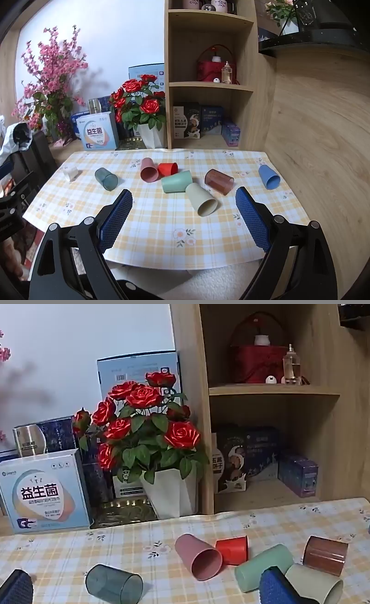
> The red cup at <233, 549> from the cream cup at <320, 588>, distance? (in centimetres) Roughly is fine.
20
> What's the z-distance of the cream cup at <320, 588> from the camera? (in centimetres) Roughly is fine.
40
> Can you estimate how far the spot at pixel <321, 549> is from the spot at pixel <215, 521>? (in centimetres) Roughly is fine.
31
> Measure how far the spot at pixel <50, 562> and the spot at pixel <298, 344> are from each other. (in centimetres) Roughly is fine.
104
> Which has the lower depth value, the red cup at <233, 549> or the spot at pixel <215, 521>?
red cup at <233, 549>
> Depth reading at the spot at pixel <361, 434>? (in centimetres) Roughly is fine.
78
